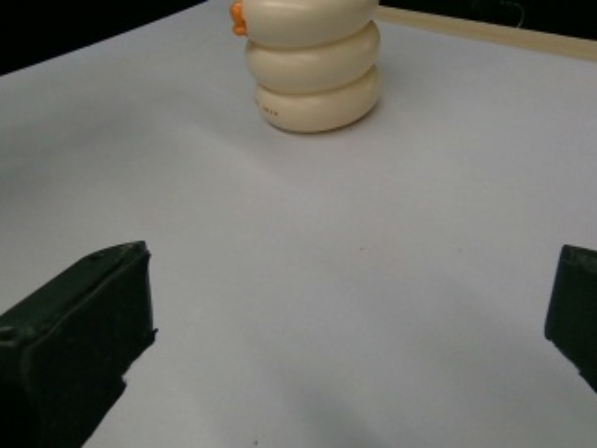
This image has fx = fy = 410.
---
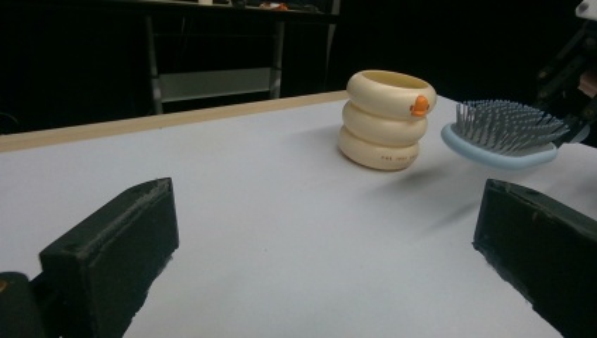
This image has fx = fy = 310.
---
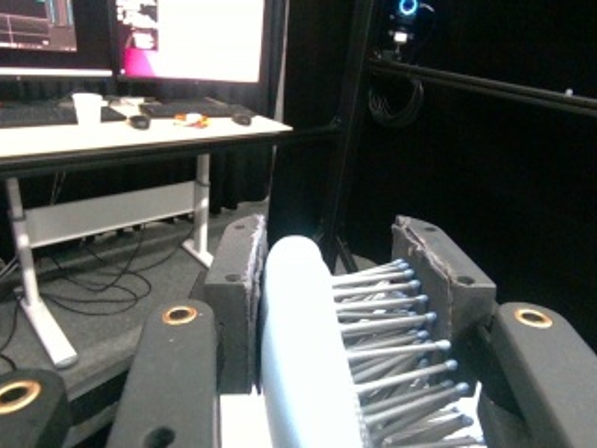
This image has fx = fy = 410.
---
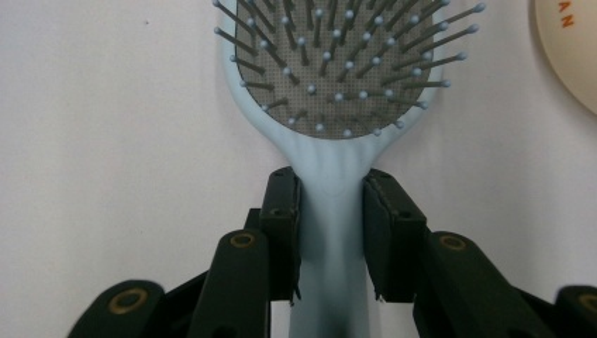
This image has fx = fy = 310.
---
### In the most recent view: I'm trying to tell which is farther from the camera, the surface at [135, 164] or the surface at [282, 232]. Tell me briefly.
Looks like the surface at [135, 164].

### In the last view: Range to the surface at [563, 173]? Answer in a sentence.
The depth is 0.114m.

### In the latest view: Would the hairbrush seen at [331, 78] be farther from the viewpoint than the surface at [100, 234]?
No.

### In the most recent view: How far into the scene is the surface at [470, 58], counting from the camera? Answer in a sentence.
The surface at [470, 58] sits about 0.115m away.

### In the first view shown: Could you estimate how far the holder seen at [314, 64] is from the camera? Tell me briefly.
0.273m, roughly.

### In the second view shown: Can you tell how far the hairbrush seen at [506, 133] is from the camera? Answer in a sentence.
That's 0.249m.

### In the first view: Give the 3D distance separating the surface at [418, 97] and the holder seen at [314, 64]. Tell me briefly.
Around 0.105m.

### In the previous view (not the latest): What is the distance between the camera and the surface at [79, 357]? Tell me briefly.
Approximately 1.330m.

